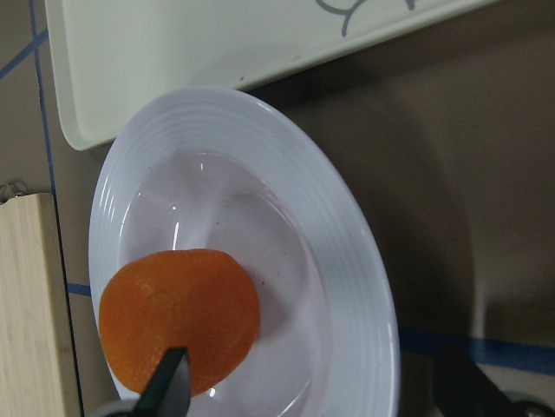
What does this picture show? It shows a white round dish holding an orange fruit on a brownish surface with blue lines, with part of a pale tray above and a light wooden piece at the left.
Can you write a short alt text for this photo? An orange fruit sits on a white plate beside a pale tray, seen from a gripper's camera.
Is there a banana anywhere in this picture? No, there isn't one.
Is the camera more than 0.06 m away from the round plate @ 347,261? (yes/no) yes
